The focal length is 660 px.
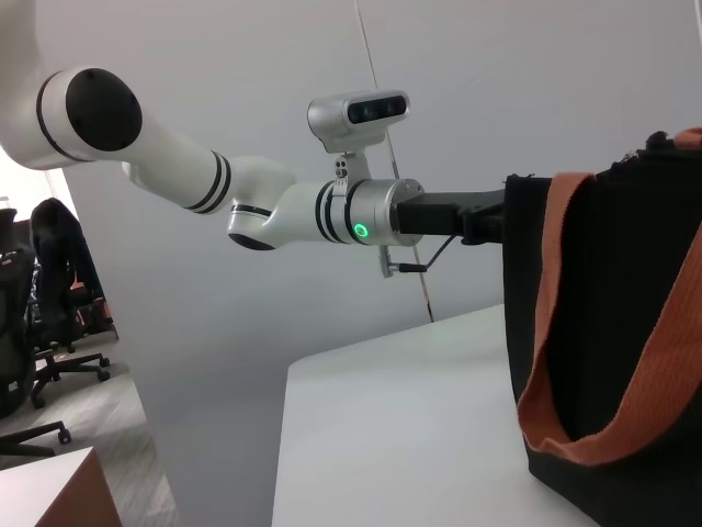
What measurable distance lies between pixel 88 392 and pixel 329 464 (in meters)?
3.075

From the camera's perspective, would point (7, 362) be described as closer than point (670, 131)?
No

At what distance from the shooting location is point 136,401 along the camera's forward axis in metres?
2.978

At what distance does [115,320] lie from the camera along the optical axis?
0.827 metres

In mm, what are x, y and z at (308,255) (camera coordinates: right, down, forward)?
(-63, -13, 834)

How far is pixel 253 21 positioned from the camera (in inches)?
30.74

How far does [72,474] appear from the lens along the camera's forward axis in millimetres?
1041

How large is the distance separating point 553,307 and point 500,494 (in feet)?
0.515

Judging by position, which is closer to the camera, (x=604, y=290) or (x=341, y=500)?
(x=604, y=290)

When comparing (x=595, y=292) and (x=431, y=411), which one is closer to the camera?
(x=595, y=292)

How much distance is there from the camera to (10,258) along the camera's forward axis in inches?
97.35

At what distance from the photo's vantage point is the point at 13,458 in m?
2.573

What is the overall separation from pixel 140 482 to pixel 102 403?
1046 millimetres

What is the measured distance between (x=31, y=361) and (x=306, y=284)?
2.175m

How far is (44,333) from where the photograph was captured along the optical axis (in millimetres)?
3566

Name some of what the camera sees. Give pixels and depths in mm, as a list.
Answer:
- bag (625,329): 332 mm

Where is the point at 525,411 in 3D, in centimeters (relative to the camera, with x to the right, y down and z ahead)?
(9.6, 8.4, 38.3)

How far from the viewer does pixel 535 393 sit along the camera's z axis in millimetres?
385
